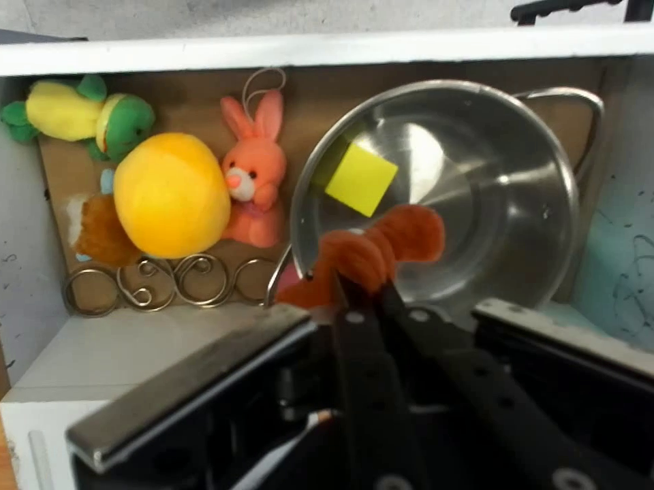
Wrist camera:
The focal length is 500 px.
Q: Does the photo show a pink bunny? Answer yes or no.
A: yes
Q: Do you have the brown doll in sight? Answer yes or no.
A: yes
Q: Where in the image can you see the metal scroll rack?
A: [148, 285]
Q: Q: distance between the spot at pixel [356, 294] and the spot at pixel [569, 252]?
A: 17.1 cm
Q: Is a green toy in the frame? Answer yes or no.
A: yes
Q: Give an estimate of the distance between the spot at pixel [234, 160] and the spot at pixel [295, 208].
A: 4.7 cm
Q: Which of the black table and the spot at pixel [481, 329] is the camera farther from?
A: black table not found
